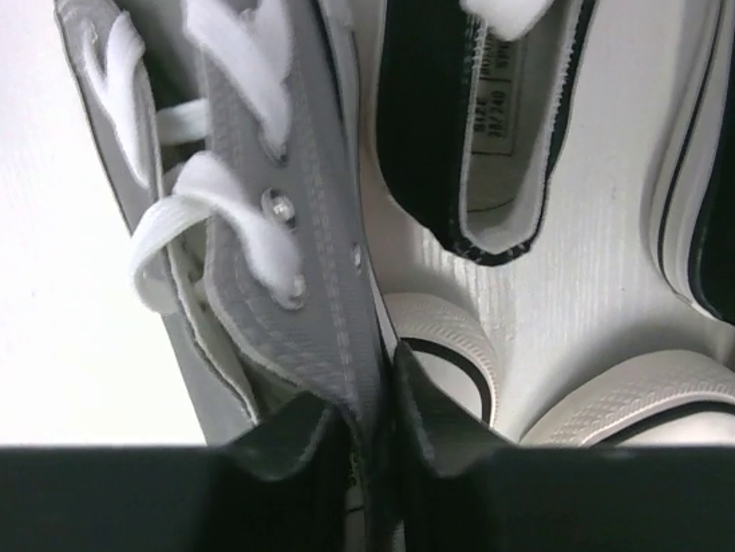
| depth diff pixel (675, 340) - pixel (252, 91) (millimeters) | 111 |
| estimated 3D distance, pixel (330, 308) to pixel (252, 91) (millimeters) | 45 |
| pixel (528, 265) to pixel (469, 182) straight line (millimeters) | 81 |
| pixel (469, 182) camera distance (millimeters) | 136 |
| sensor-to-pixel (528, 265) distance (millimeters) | 205 |
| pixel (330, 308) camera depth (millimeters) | 101 |
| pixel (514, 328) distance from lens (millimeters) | 213 |
